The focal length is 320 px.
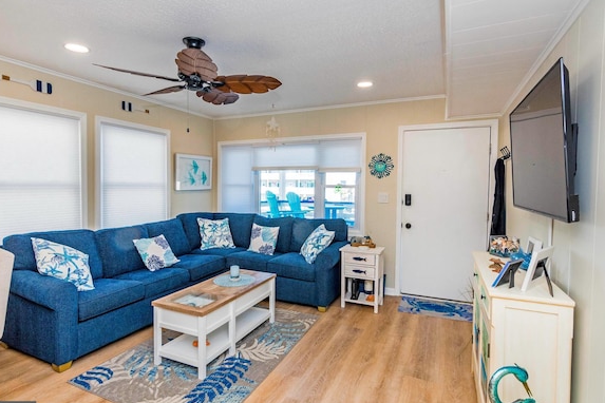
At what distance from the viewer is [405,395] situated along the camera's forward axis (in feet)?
7.11

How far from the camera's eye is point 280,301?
3876 millimetres

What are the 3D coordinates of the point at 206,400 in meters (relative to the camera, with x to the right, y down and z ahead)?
(-0.62, 1.28, 2.07)

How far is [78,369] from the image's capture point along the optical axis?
2.38 metres

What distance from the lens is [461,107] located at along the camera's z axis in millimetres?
3249

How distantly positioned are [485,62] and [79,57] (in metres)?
3.28

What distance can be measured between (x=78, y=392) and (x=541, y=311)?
108 inches

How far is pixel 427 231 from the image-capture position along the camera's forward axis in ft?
13.1

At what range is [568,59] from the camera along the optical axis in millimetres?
1651

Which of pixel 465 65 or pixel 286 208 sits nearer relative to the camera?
pixel 465 65

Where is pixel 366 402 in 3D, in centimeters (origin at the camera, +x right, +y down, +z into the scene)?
(41, 129, 208)

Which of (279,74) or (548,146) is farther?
(279,74)

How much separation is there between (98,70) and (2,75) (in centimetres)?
75

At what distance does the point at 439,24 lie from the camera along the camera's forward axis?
2.20m

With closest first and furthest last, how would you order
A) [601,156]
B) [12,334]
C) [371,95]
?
[601,156]
[12,334]
[371,95]

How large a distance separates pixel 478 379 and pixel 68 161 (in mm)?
4088

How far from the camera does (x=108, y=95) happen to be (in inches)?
146

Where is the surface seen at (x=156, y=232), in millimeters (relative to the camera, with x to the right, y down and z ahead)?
(-1753, 374, 3870)

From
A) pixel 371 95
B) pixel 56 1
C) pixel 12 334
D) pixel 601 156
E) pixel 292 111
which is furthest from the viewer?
pixel 292 111

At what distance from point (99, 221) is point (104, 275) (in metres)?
0.78

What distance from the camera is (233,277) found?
2969 millimetres

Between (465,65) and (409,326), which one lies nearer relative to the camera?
(465,65)

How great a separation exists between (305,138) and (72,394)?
3.65 metres
